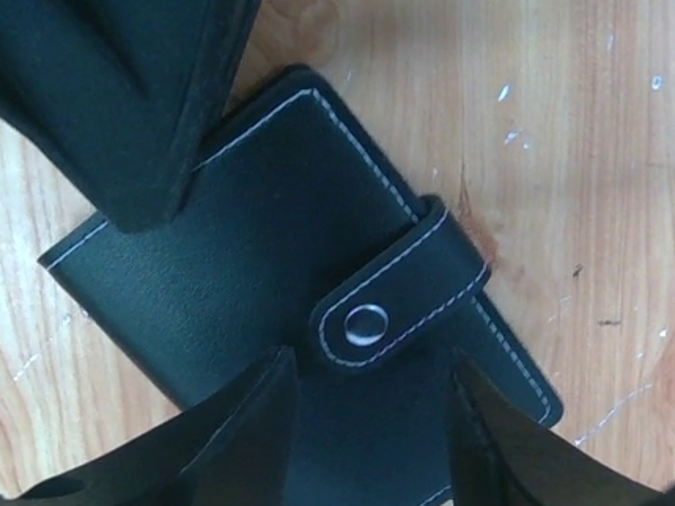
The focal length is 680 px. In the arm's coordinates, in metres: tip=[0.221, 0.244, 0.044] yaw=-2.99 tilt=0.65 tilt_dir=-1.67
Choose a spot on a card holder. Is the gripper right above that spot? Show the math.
Card holder: pixel (312, 261)
Going straight down, the gripper lands at: (364, 360)
Gap right in the image ≈ -0.011 m
Gap up in the image ≈ 0.022 m
Image right, in the arm's axes = (cos(yaw), sin(yaw)) = (cos(-2.99), sin(-2.99)) = (-0.989, -0.151)
Image up, in the arm's axes = (-sin(yaw), cos(yaw)) = (0.151, -0.989)
Move = gap right × image right + gap up × image up = -0.011 × (-0.989, -0.151) + 0.022 × (0.151, -0.989) = (0.014, -0.020) m
Goal = tip + move = (0.221, 0.244) + (0.014, -0.020) = (0.235, 0.224) m
Length of the move = √(0.014² + (-0.020)²) = 0.024 m
Lined up (within 0.02 m)? 0.024 ≥ 0.02, so no
